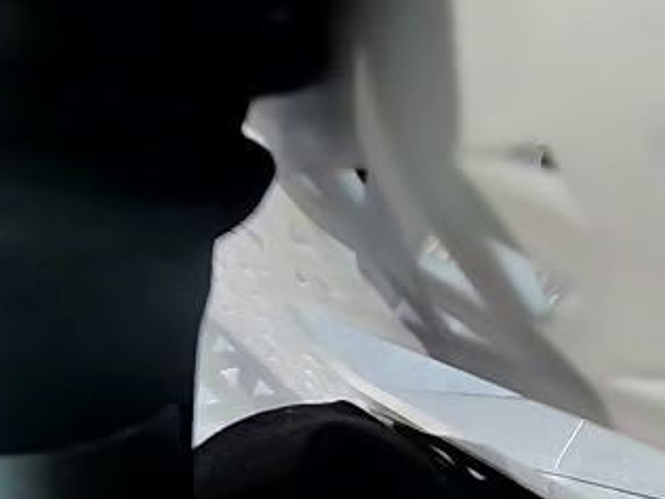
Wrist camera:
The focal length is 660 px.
Tell me how far into the scene the point at (647, 190) sits, measured from the camera. Answer in meters. Number only. 0.069
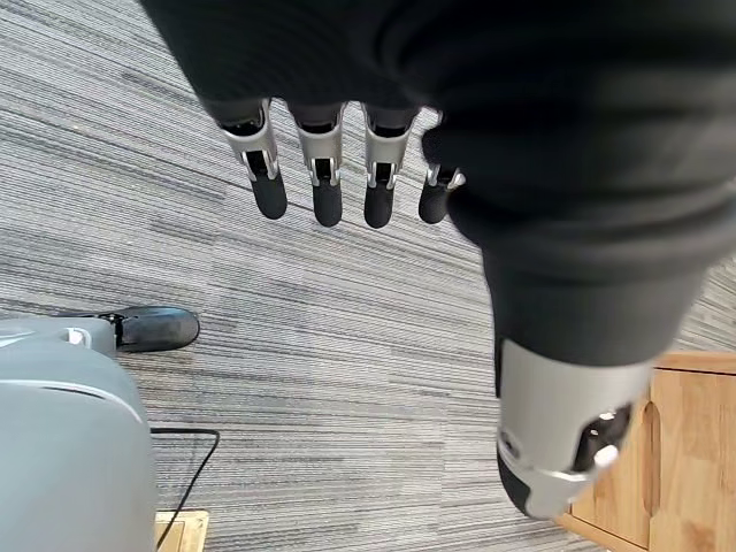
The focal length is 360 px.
Tell me how far into the scene the point at (46, 50) sits, measured from the camera. Answer in meters. Number only. 0.513
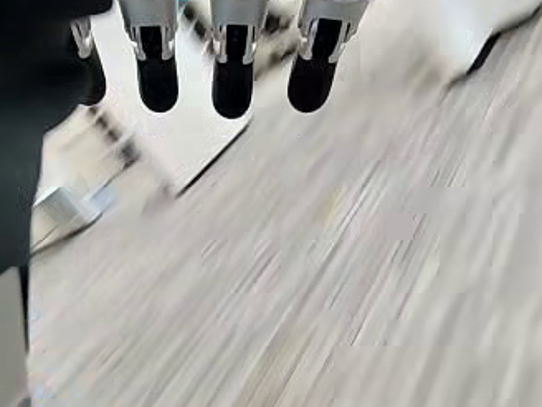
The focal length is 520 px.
Tell me how far into the scene the point at (493, 166) sits, measured from the camera. Answer in meters. Number only. 1.574
